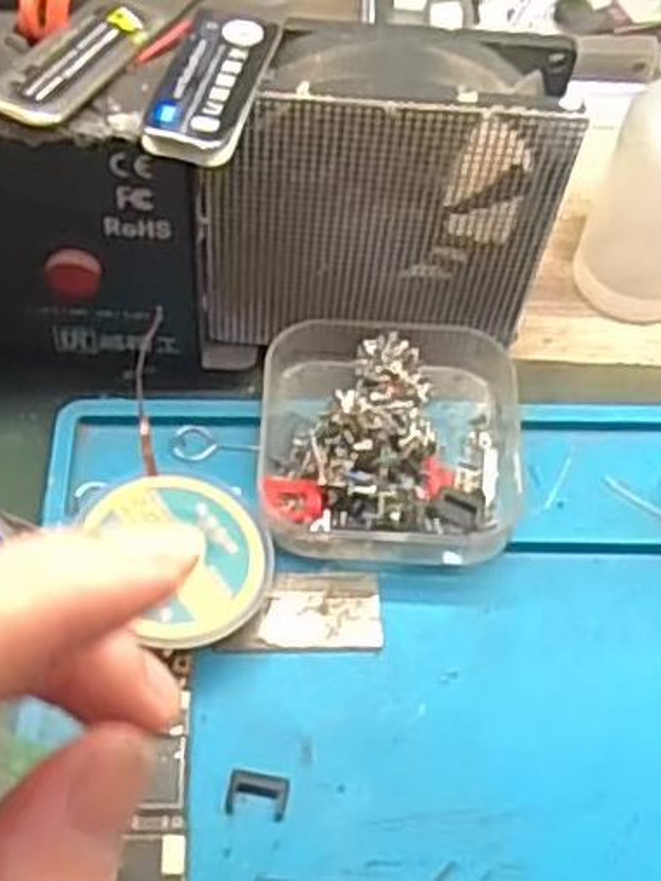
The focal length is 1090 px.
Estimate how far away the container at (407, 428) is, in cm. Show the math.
Edge pixels: (257, 443), (521, 443)
Actual size: about 6.5 cm
Size in the image = 521 - 257 = 264 px
Depth = focal length * actual size / size in the image = 1090 * 6.5 / 264 = 26.8 cm
